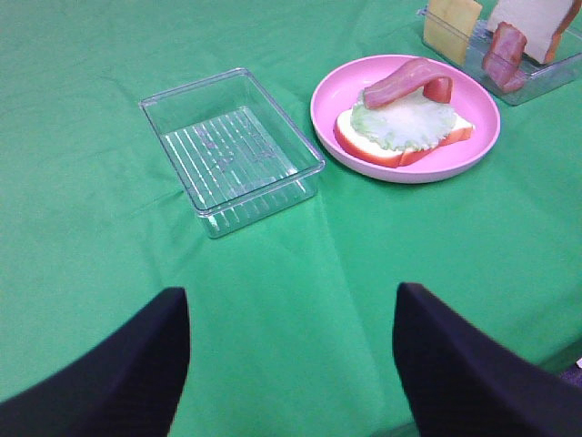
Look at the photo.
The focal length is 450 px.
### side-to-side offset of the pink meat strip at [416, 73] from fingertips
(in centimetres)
Right: 14.9cm

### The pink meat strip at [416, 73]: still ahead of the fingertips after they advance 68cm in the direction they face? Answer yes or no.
No

